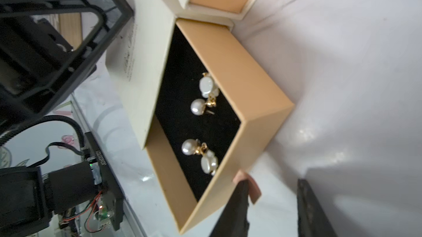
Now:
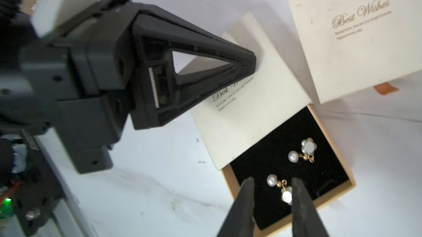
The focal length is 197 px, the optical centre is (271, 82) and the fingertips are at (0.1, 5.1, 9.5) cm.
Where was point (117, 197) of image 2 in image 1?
[142, 193]
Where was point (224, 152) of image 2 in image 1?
[141, 128]
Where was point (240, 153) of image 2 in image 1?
[150, 123]
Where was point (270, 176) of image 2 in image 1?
[185, 142]
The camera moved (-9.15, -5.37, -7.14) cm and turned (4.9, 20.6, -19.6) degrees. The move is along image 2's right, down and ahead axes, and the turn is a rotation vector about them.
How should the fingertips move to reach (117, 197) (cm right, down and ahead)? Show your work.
In image 1: (142, 193)
Lens distortion: small
Corrected for the turn = (142, 193) rotated by (-4.9, -20.6, 19.6) degrees = (-73, 183)
Disparity in x = -73 - 117 = -190 px
Pixels from centre = -73 - 271 = -344 px
Depth = (focal length · move right - pixels from centre · move ahead) / disparity = (197 · (-9.15) - (-344) · (-7.14)) / (-190) = (-1802.55 - 2456.16) / (-190) = -4258.71 / (-190) = 22.4 cm
Right of the camera ≈ -17.6 cm
Down from the camera ≈ 12.3 cm
Offset = (right, down, depth) - fingertips = (-17.6, 12.3, 22.4) - (0.1, 5.1, 9.5) = (-17.7, 7.2, 12.9) cm
Between the fingers? no
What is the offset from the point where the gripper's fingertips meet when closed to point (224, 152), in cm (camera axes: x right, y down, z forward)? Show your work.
In image 1: (141, 128)
Lens distortion: small
Corrected for the turn = (141, 128) rotated by (-4.9, -20.6, 19.6) degrees = (-21, 86)
Disparity in x = -21 - 224 = -245 px
Pixels from centre = -21 - 271 = -292 px
Depth = (focal length · move right - pixels from centre · move ahead) / disparity = (197 · (-9.15) - (-292) · (-7.14)) / (-245) = (-1802.55 - 2084.88) / (-245) = -3887.43 / (-245) = 15.9 cm
Right of the camera ≈ -3.8 cm
Down from the camera ≈ 5.3 cm
Offset = (right, down, depth) - fingertips = (-3.8, 5.3, 15.9) - (0.1, 5.1, 9.5) = (-3.9, 0.2, 6.4) cm
Between the fingers? no
